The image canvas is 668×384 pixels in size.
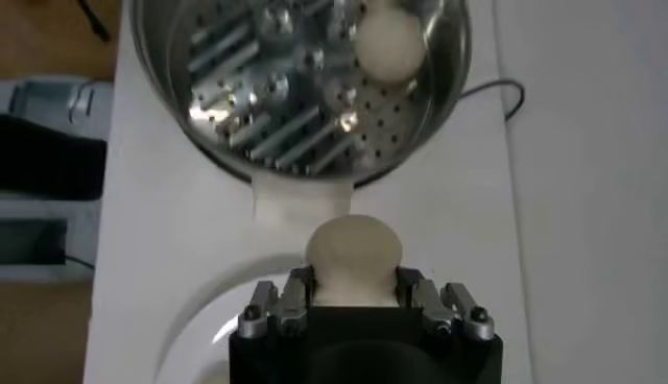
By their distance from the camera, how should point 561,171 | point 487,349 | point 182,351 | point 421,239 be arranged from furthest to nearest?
1. point 561,171
2. point 421,239
3. point 182,351
4. point 487,349

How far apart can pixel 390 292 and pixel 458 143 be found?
0.38 metres

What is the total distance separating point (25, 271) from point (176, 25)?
0.89m

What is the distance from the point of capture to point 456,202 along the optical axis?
1.700 ft

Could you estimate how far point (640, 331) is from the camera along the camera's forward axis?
520 millimetres

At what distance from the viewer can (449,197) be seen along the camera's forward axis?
1.699 feet

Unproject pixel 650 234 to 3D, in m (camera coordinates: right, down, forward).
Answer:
(0.511, 0.067, 0.554)

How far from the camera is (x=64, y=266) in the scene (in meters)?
0.87

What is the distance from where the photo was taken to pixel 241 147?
335 millimetres

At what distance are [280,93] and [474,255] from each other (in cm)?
36.3

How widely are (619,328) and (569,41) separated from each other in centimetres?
48.2

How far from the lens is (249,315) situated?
0.15 m

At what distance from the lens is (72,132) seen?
94.6 cm

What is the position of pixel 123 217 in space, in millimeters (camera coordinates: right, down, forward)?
(-282, 32, 446)

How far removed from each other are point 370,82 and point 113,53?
4.124ft

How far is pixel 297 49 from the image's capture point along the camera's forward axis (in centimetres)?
36.2

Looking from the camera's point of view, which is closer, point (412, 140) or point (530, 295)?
point (412, 140)

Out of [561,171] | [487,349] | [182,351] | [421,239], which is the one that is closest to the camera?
[487,349]

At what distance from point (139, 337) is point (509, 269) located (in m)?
0.52

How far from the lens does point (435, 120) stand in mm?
307

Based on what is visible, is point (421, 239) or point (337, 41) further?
point (421, 239)

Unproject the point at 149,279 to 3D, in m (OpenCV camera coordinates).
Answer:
(-0.242, 0.110, 0.437)

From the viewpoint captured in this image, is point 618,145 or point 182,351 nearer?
point 182,351
